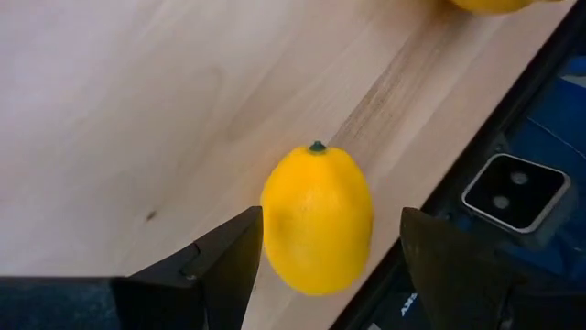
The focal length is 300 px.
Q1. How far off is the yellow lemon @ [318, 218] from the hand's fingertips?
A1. 4 millimeters

